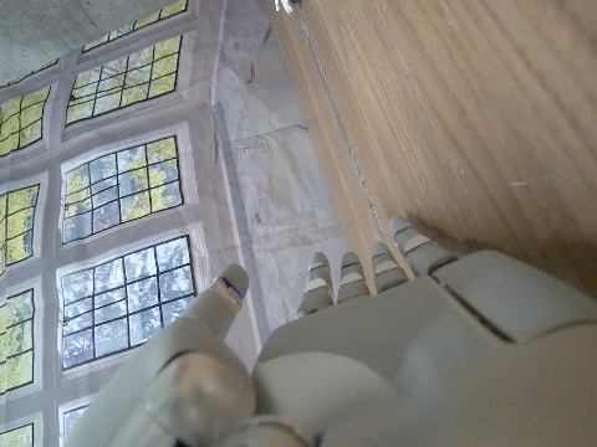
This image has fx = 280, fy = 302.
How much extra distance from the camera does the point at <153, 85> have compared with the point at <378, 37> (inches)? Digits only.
21.2
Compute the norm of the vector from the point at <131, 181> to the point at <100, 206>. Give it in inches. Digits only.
3.2
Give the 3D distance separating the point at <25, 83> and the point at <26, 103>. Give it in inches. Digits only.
3.0
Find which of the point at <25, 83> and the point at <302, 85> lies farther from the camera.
point at <25, 83>
